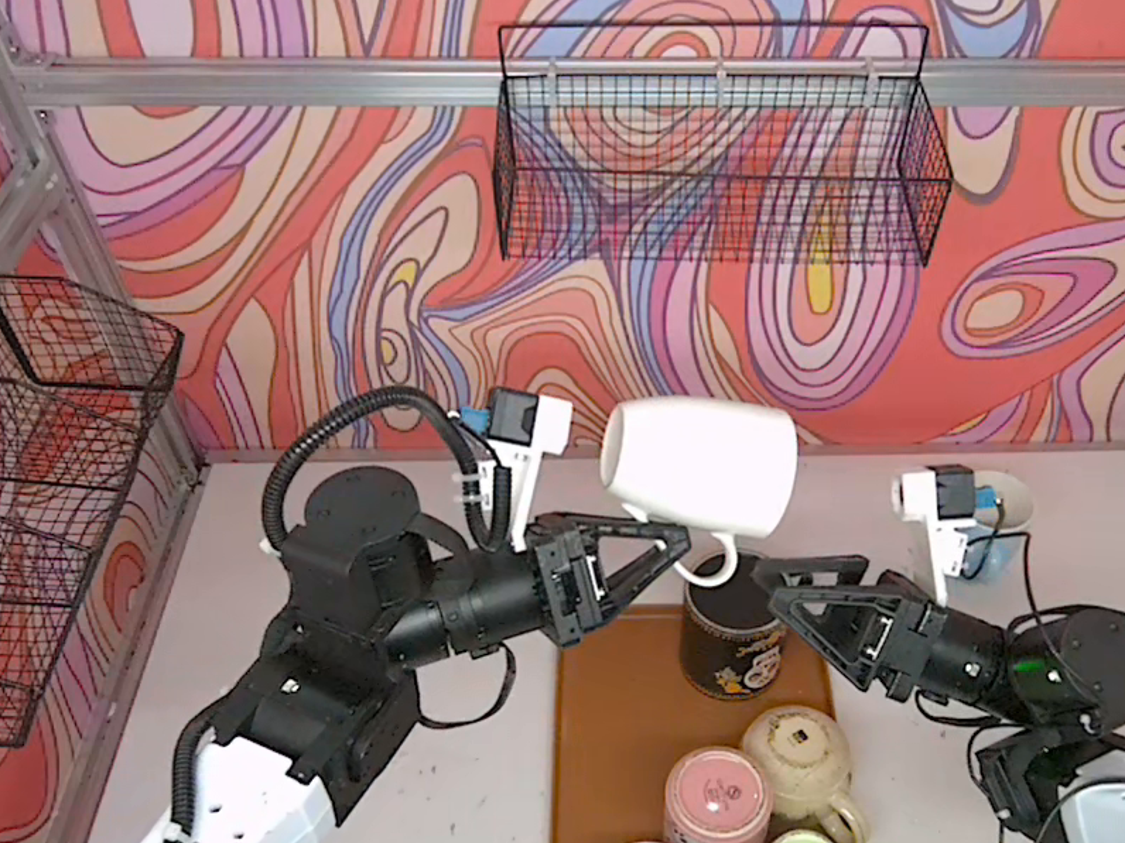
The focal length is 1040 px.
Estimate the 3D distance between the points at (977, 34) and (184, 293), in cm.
81.8
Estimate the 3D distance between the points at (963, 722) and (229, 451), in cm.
94.1
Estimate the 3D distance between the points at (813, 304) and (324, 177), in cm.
51.7
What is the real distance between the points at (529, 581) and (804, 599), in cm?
16.9
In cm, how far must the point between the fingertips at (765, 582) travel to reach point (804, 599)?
4.5
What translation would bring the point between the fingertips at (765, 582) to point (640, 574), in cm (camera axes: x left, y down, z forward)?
8.1, -0.6, -5.2
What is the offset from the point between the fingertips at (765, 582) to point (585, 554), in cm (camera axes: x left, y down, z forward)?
11.2, -1.8, -7.6
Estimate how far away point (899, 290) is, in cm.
111.0
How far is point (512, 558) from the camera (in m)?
0.59
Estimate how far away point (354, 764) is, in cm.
53.2
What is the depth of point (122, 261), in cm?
105.7
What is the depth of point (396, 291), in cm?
110.2
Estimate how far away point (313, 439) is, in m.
0.47
